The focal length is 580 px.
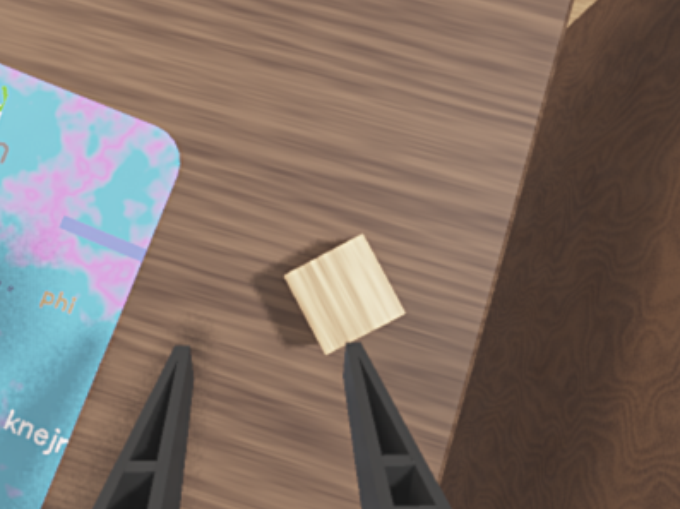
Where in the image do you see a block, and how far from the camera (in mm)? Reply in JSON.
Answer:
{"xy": [345, 293], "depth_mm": 175}

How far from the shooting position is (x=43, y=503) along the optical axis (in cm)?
19.5

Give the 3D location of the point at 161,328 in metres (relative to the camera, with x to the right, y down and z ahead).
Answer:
(-0.063, 0.026, 0.198)

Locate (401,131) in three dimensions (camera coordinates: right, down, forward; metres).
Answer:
(0.021, -0.043, 0.204)

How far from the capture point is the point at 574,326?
0.938 feet

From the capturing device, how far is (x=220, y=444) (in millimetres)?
198

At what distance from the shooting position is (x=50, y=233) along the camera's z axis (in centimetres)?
19.6

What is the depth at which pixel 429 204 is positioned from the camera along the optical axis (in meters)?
0.204

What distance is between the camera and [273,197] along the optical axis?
0.660ft

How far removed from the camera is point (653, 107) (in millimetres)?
273

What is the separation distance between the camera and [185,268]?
0.653 ft
